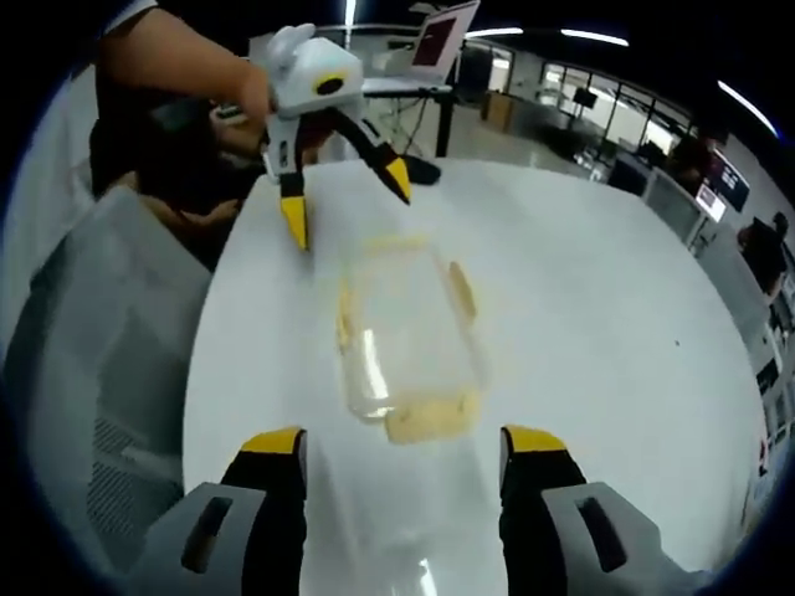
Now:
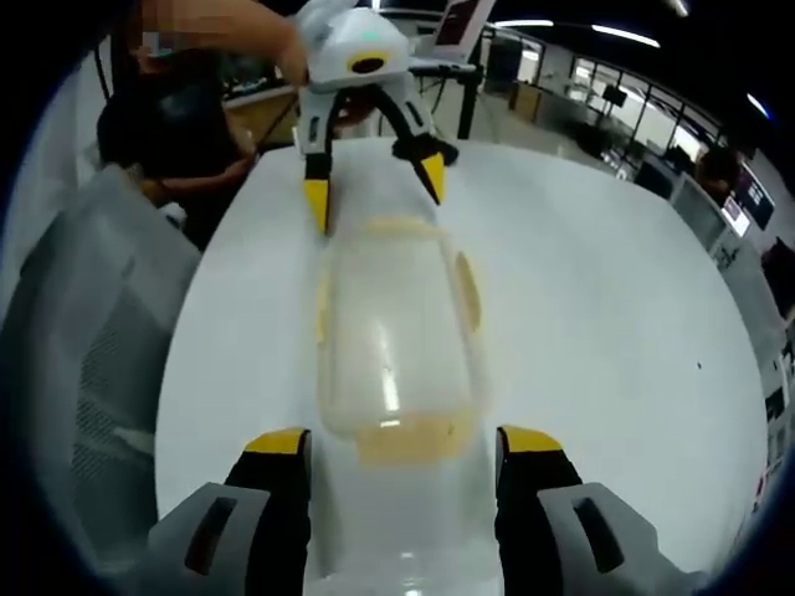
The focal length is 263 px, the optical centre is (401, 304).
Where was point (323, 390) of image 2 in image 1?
[347, 383]
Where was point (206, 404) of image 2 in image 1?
[235, 409]
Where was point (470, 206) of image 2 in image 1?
[454, 220]
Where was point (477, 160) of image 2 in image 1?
[454, 176]
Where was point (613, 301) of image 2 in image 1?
[588, 291]
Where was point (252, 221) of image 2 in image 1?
[258, 243]
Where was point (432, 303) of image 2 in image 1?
[432, 304]
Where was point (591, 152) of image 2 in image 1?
[564, 155]
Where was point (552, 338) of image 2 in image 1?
[536, 325]
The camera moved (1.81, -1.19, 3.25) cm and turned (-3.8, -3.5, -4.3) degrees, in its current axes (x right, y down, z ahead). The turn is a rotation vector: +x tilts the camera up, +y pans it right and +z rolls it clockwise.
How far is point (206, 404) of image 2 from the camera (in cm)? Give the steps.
Match in image 1: (235, 409)
Lens distortion: too large to triangulate
Depth by eye ≈ 14.2 cm
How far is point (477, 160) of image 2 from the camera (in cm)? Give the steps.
Match in image 1: (454, 176)
Lens distortion: too large to triangulate
Depth by eye ≈ 36.9 cm
